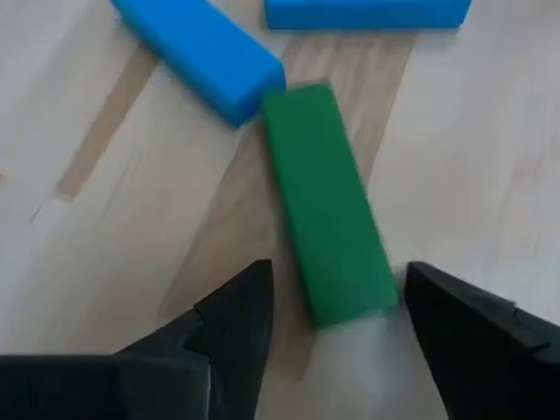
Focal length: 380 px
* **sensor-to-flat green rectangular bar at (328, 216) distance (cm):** 10.4
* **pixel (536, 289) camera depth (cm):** 10.4
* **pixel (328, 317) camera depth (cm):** 9.6
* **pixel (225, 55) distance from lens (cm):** 12.8
